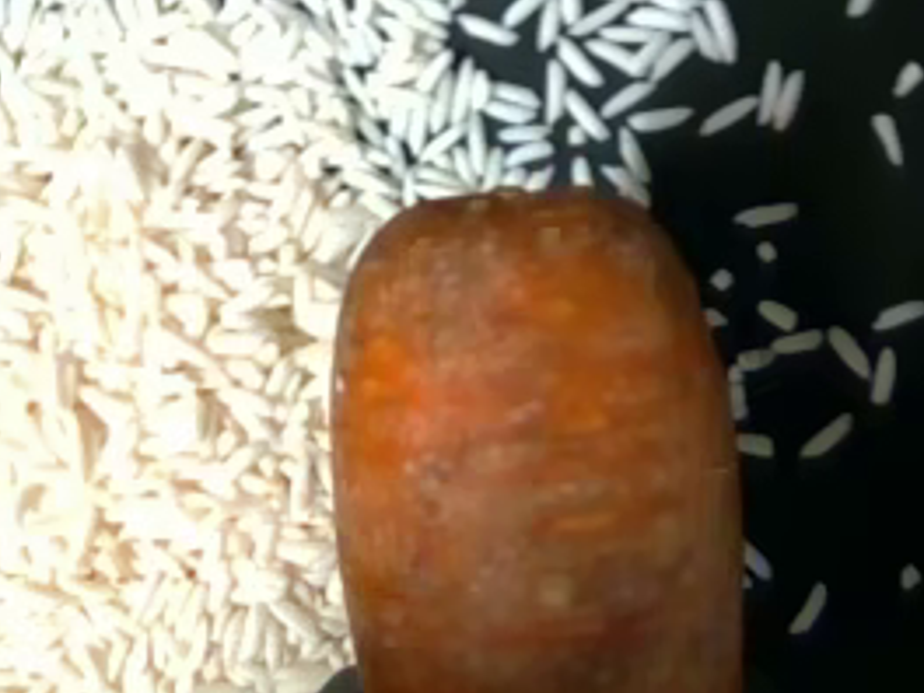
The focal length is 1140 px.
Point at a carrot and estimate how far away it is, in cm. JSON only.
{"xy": [537, 432], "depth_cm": 7.7}
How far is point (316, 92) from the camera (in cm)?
12.4
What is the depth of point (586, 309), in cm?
7.9
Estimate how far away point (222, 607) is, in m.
0.129
